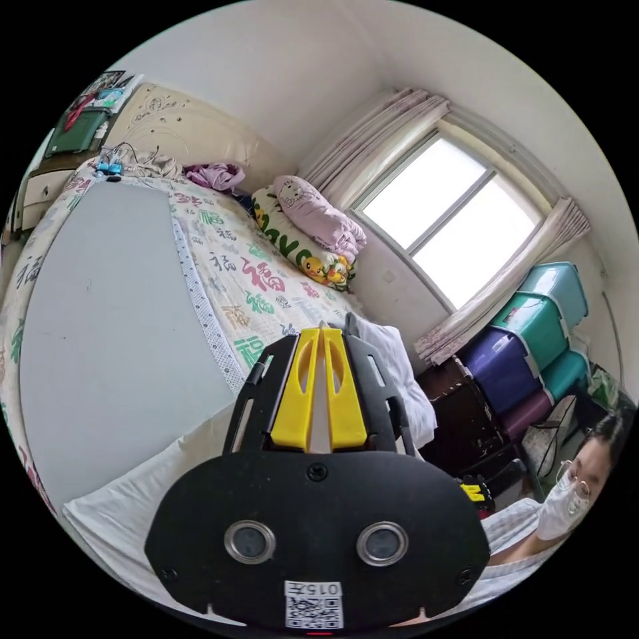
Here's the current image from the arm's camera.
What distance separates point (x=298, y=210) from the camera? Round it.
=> 115 cm
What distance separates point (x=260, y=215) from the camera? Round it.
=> 124 cm
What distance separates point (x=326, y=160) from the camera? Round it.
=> 149 cm
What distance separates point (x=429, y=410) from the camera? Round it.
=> 49 cm
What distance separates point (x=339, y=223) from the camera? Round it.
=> 105 cm
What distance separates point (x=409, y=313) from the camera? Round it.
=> 151 cm
